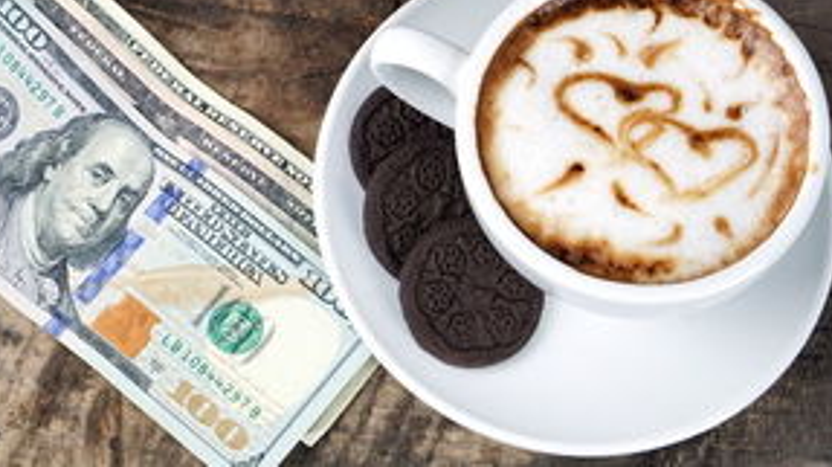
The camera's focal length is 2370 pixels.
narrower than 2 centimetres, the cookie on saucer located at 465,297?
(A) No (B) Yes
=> A
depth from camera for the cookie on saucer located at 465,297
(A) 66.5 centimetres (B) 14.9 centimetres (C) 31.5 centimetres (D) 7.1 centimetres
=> A
